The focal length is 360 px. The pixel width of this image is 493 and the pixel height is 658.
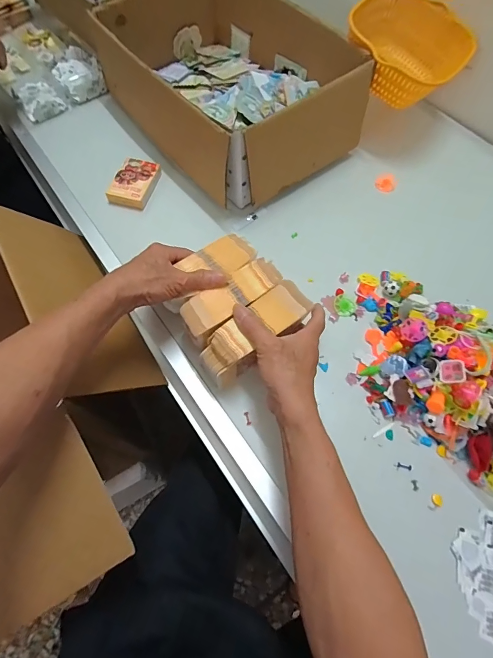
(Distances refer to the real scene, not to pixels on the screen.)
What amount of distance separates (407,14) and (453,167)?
0.923 feet

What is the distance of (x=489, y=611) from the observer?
39.4 cm

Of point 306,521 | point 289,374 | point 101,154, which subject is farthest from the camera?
point 101,154

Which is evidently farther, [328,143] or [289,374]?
[328,143]

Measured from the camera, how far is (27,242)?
20.86 inches

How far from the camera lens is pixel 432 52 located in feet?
2.197

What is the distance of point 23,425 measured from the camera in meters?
0.278

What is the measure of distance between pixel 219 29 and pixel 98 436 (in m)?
0.922

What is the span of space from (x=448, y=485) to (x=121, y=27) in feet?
3.107

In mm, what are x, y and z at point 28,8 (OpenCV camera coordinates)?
(-551, -809, 878)

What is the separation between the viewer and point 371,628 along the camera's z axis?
273mm

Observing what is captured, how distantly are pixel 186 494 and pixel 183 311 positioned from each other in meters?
0.304

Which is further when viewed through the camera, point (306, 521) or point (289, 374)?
point (289, 374)

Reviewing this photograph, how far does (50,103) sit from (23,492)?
2.479 feet

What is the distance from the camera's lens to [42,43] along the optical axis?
825 millimetres

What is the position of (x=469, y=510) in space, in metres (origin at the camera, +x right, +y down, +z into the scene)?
(0.261, 0.213, 0.433)

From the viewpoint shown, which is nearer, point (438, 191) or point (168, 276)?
point (168, 276)

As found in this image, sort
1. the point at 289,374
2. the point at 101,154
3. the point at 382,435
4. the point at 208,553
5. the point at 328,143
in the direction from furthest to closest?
the point at 101,154 → the point at 328,143 → the point at 208,553 → the point at 382,435 → the point at 289,374

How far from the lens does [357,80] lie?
0.560 metres

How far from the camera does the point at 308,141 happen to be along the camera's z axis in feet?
1.922

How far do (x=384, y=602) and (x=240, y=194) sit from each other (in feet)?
1.806

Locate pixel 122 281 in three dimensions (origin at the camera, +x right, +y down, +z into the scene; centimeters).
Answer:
(-13.6, -5.2, 38.8)

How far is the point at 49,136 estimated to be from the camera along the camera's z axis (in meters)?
0.727
